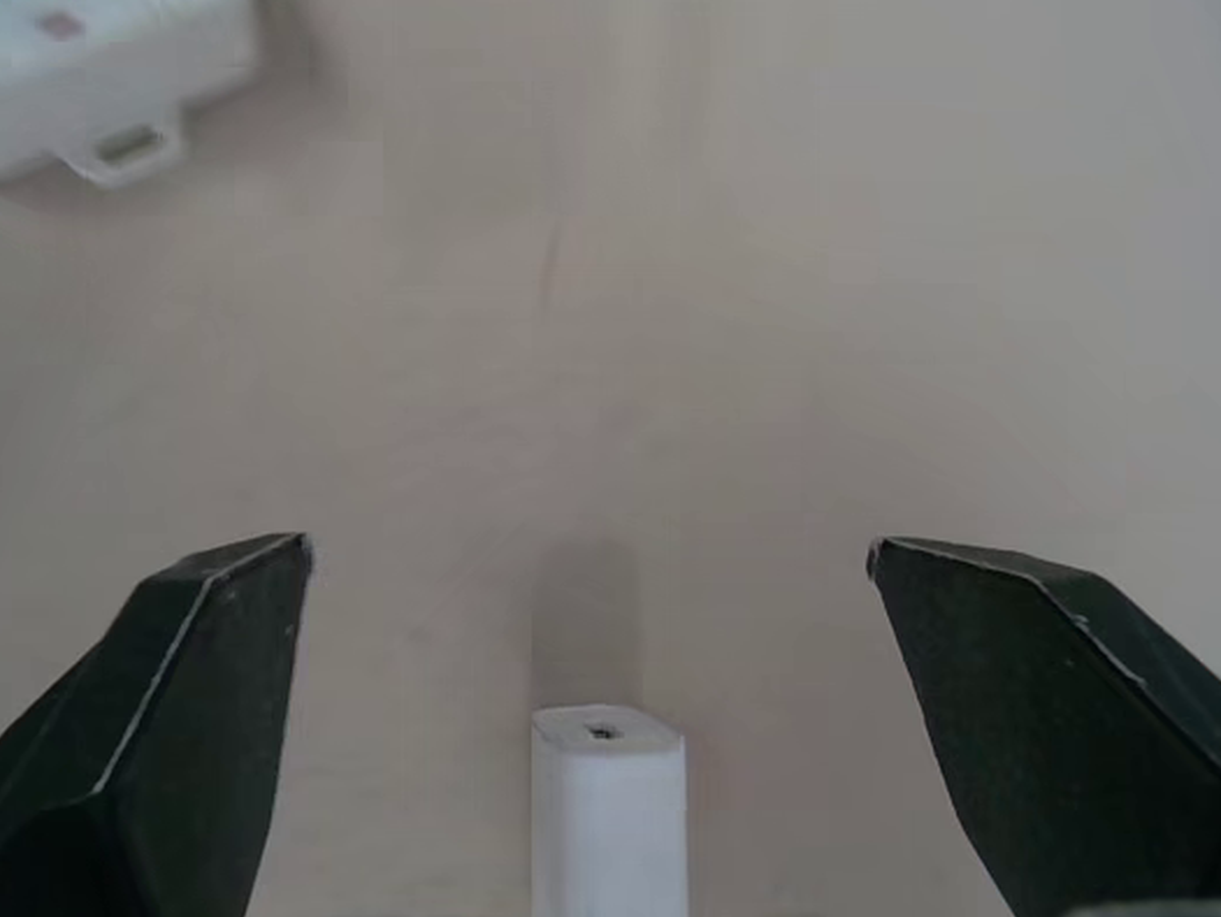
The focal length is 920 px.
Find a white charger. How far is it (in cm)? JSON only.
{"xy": [607, 834], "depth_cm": 15.7}
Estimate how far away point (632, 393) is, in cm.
19.6
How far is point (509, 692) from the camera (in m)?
0.19
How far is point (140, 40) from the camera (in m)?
0.14
